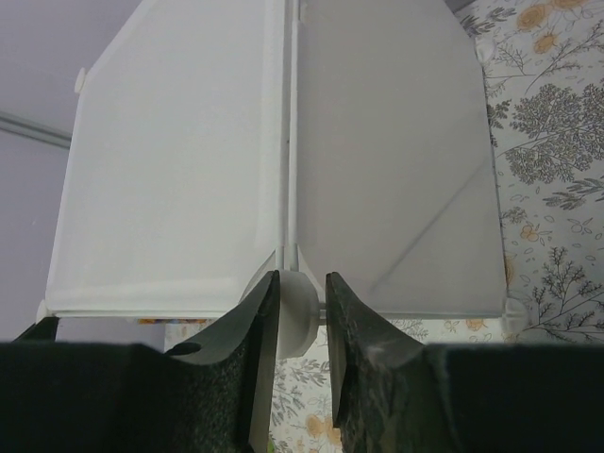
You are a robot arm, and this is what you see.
The z-distance from the camera to the surface at x=192, y=302 is 7.7 in.
For the surface at x=312, y=387 versus the surface at x=166, y=313, closer to the camera is the surface at x=166, y=313.
Looking at the surface at x=271, y=286 and the surface at x=378, y=145, what sits nearer the lens is the surface at x=271, y=286.
The surface at x=209, y=243 has a depth from the camera of 7.8 in.
In camera coordinates, the surface at x=234, y=253 has a depth of 7.1 in.
The distance separating the surface at x=234, y=253 and the surface at x=312, y=387 is roughly 16.2 in.
The distance from the surface at x=209, y=243 to the surface at x=192, y=302 is 1.3 in.
